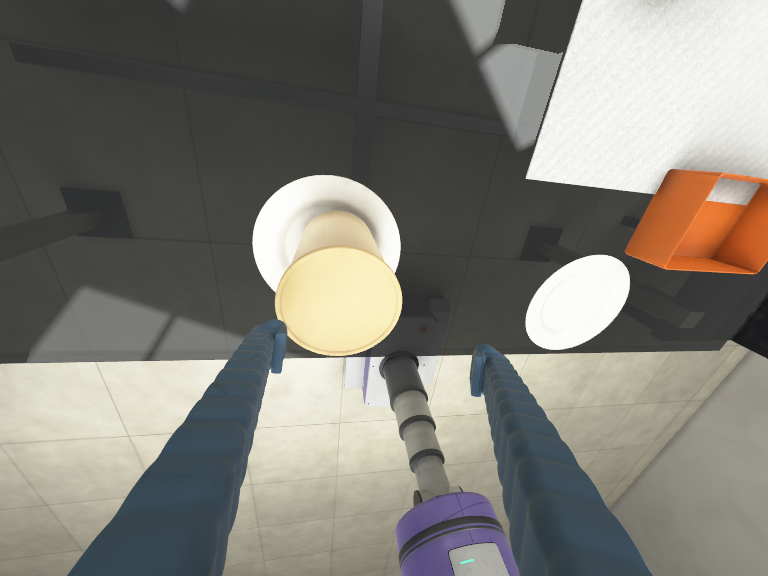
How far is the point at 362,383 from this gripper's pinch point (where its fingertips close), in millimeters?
1315

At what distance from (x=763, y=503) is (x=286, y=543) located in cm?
379.1

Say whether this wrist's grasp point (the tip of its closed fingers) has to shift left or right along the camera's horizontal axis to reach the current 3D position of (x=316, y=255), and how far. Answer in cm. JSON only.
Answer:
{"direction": "left", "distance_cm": 6.4}

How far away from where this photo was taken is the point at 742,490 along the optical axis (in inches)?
87.39

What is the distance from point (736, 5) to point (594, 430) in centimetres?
285.8

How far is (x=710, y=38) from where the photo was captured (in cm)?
45.3

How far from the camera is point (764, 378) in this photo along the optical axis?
83.69 inches

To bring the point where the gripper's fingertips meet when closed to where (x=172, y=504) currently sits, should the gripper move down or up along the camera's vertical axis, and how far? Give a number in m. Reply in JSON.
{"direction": "up", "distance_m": 0.021}

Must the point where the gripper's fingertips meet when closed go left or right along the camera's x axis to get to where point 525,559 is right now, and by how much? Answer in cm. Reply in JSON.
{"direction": "right", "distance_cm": 4.5}

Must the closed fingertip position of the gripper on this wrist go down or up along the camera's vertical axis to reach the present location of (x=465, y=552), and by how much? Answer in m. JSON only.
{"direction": "down", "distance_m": 0.531}

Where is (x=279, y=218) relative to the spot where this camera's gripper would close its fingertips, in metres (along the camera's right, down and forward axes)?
(-0.169, -0.185, 0.170)

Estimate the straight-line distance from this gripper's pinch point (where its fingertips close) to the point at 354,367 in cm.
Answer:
122.8

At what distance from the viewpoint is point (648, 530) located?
284.9 cm

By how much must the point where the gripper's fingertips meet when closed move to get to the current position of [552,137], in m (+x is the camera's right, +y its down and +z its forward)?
(0.298, -0.332, 0.190)

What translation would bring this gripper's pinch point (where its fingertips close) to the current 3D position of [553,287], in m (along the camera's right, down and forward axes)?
(0.386, -0.071, 0.331)

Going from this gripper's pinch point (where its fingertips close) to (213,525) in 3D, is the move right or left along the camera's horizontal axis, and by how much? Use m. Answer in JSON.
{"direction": "left", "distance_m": 0.032}

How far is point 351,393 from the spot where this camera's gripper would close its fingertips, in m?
1.560

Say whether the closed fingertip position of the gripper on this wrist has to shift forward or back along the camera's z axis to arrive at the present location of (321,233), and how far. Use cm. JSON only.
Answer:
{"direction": "forward", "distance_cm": 6.4}

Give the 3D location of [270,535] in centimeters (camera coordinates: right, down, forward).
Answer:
(-95.2, 207.5, 233.7)

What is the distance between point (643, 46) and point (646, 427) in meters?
3.284
